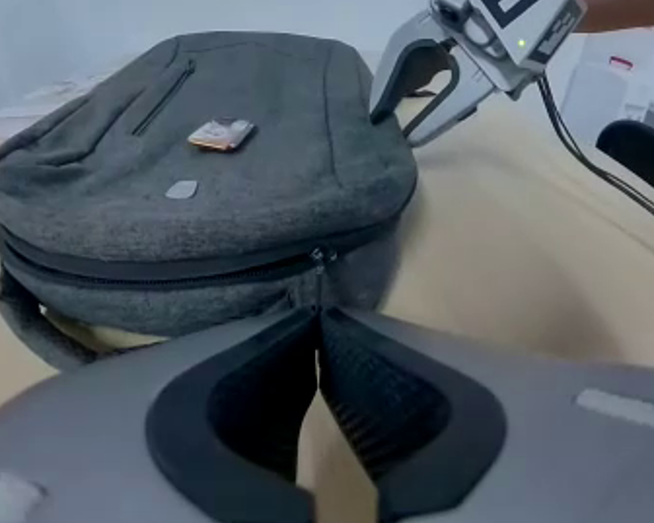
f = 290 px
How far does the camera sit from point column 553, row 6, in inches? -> That's 4 inches.
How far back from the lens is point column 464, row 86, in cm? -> About 19 centimetres.
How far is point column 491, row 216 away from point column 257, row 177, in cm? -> It comes to 19 centimetres.
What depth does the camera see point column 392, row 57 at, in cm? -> The depth is 22 centimetres.
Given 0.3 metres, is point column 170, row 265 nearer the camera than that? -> yep
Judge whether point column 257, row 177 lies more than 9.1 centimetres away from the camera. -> yep
